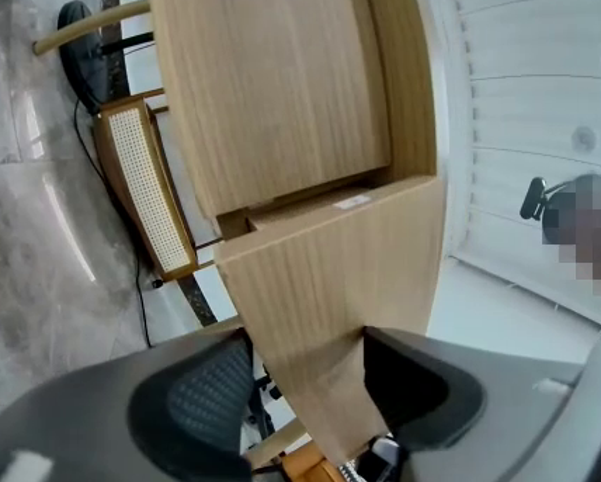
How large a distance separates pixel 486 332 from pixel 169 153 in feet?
8.303

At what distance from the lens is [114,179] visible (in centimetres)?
55.4

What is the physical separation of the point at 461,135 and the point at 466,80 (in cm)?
57.0

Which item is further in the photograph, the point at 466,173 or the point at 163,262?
the point at 466,173

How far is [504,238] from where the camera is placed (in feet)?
6.065

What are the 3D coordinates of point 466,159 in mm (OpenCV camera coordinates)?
(1755, -837, 1783)

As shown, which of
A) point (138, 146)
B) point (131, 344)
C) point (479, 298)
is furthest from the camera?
point (479, 298)

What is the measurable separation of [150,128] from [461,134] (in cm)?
246.7

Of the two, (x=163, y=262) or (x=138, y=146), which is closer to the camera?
(x=138, y=146)

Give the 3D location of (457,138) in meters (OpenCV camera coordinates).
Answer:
(1.590, -1.021, 1.703)

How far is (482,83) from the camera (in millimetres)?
1341

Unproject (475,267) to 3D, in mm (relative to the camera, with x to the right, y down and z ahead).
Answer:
(1939, 329, 1958)

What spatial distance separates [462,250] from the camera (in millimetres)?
2206

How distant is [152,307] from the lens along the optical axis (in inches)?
28.17

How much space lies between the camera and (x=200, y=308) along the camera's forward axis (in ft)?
4.972

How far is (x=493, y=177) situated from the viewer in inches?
67.60

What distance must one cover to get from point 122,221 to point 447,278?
262.2 centimetres

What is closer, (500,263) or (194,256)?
(194,256)

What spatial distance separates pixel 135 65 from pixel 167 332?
1.115 metres

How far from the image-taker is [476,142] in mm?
1708

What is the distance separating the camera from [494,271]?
1.801 meters

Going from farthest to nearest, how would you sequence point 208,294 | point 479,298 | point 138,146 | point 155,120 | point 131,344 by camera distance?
point 479,298 → point 208,294 → point 155,120 → point 138,146 → point 131,344

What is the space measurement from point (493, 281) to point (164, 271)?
2728 millimetres
